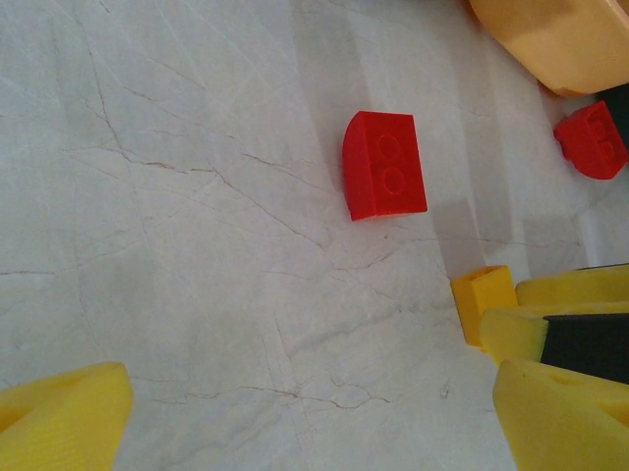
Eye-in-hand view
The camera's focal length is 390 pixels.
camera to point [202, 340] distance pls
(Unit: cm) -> About 15.4 centimeters
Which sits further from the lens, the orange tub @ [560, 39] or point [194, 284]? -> The orange tub @ [560, 39]
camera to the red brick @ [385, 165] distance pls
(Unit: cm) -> About 17.8 centimeters
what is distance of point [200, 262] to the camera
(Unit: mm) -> About 156 millimeters
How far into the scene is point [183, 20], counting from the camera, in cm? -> About 16.5 centimeters
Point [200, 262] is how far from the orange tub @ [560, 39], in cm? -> About 24.3 centimeters
